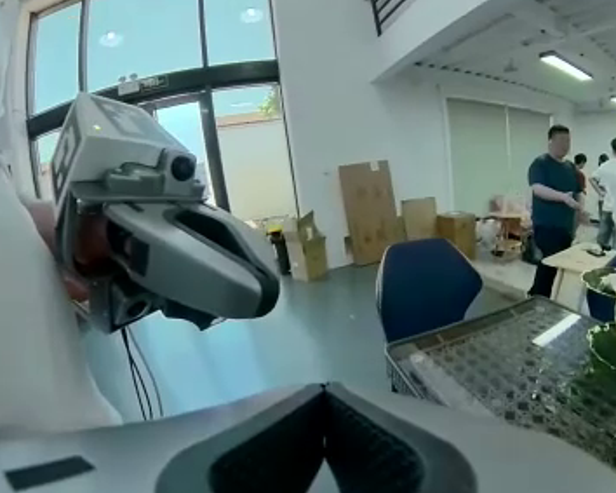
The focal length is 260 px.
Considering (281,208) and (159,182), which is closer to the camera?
(159,182)

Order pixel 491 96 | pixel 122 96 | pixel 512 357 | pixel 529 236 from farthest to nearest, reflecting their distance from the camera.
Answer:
pixel 491 96, pixel 529 236, pixel 122 96, pixel 512 357

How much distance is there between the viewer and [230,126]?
320.7 cm

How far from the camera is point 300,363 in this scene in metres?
1.655

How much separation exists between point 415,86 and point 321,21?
157.2 cm

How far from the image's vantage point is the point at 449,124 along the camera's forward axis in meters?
3.600

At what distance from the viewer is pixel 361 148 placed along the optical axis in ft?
10.877

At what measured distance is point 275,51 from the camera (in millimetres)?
2998

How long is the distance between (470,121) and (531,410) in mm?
4665

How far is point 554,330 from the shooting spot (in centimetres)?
54.3

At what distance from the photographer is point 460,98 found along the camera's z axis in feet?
11.483

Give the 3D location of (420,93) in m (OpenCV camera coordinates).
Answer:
(1.592, -2.253, 3.340)

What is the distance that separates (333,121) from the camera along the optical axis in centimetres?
318.4

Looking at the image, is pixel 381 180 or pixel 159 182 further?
pixel 381 180

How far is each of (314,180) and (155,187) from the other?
3225 mm

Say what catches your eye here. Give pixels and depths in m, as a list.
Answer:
- table [543,371]: 0.424 m

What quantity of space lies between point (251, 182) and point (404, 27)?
8.373 ft

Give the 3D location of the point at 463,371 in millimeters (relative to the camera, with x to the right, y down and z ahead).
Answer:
(353, 287, 504)
